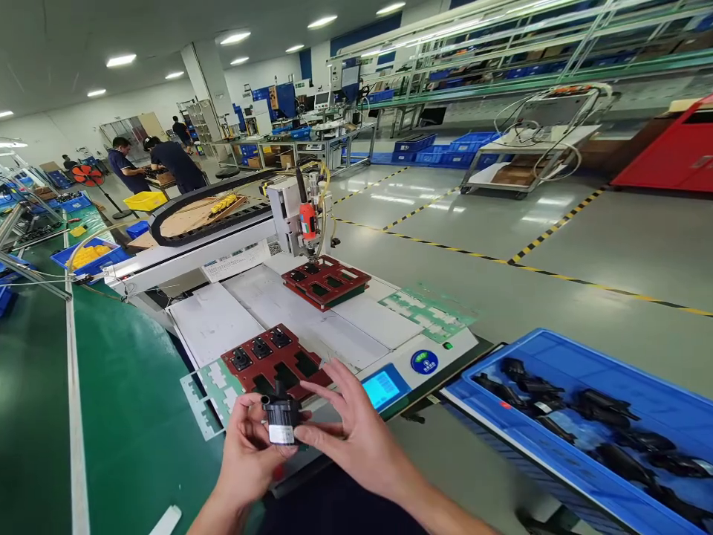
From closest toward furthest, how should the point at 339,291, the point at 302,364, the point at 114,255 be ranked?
the point at 302,364
the point at 339,291
the point at 114,255

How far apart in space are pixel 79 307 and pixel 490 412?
74.01 inches

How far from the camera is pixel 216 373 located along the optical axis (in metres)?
0.588

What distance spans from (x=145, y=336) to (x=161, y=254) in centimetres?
59.2

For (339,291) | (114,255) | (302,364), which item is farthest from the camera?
(114,255)

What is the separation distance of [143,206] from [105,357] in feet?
7.802

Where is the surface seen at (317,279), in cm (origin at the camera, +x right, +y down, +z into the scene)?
(-11.6, 5.3, 79.9)

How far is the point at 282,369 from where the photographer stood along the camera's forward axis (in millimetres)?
540

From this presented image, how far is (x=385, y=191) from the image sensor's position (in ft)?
27.745

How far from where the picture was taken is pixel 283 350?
0.579 meters

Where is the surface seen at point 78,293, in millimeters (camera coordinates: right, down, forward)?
(-1617, 227, 884)

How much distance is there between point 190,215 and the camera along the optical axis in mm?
1781

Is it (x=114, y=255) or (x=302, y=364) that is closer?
(x=302, y=364)

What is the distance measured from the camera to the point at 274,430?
285mm

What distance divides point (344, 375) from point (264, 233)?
0.670 m

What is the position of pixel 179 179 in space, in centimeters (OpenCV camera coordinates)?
(-199.7, -146.5, 228.5)

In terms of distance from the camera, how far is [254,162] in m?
4.438

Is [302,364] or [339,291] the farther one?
[339,291]

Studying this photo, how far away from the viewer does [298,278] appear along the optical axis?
2.605 ft

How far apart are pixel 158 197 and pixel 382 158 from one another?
389.6 cm

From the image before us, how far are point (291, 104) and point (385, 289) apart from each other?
434.9 centimetres

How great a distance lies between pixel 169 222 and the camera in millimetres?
1704
